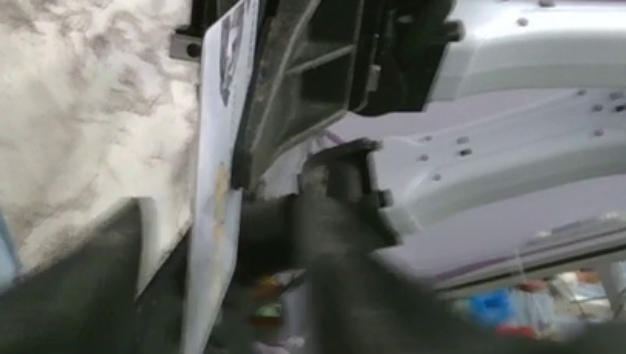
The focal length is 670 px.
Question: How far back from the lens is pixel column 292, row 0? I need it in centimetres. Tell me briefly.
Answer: In this image, the depth of pixel column 292, row 0 is roughly 19.0 cm.

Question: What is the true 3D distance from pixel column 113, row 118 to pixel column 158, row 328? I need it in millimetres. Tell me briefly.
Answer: The estimated distance from pixel column 158, row 328 to pixel column 113, row 118 is 152 mm.

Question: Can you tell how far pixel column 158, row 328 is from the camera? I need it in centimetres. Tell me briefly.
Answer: Looking through the camera, pixel column 158, row 328 is about 45.3 cm away.

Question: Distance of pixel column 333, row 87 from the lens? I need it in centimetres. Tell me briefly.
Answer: Pixel column 333, row 87 lies at roughly 23.2 cm from the camera.

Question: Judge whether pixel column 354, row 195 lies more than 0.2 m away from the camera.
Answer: yes

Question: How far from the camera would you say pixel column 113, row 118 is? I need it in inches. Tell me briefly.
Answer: The camera is separated from pixel column 113, row 118 by 18.8 in.

